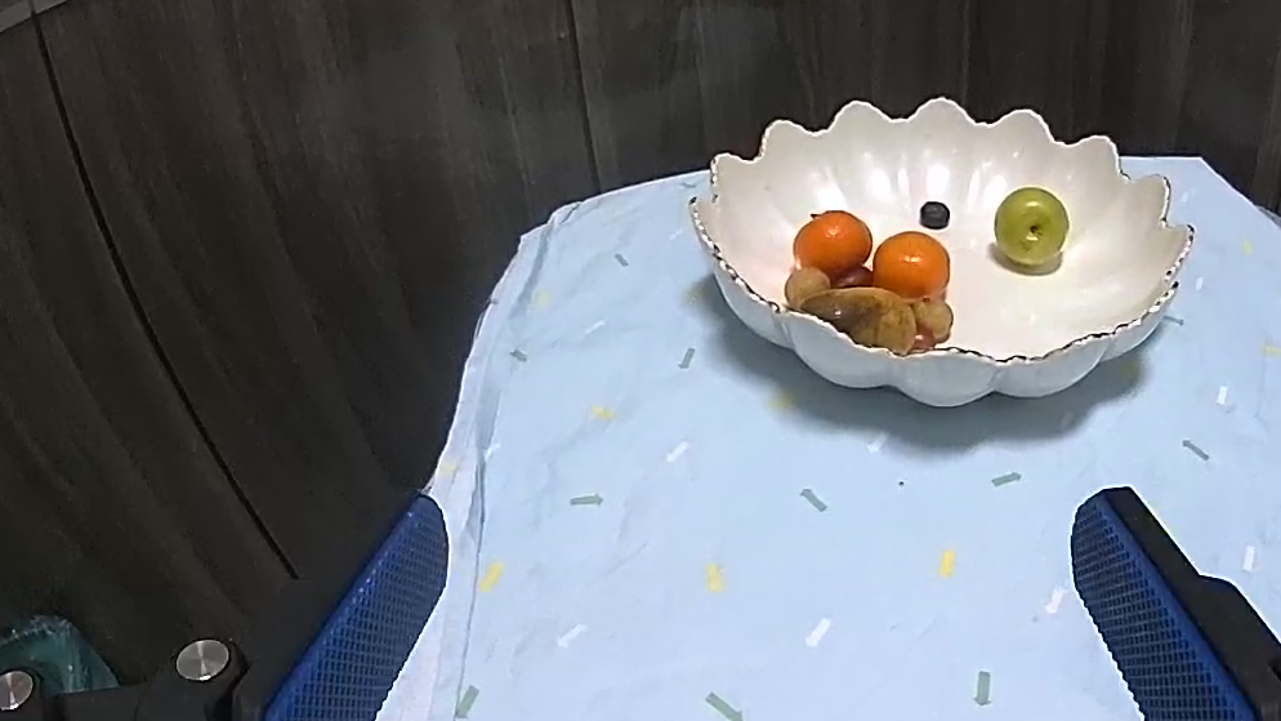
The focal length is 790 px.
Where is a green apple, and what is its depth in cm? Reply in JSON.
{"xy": [1030, 228], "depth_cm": 45.7}
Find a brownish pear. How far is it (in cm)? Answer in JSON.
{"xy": [866, 315], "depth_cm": 35.5}
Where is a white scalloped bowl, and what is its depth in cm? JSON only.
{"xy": [1092, 357], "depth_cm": 33.6}
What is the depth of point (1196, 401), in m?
0.37
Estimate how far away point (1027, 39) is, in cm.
75.8
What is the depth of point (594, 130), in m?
0.64
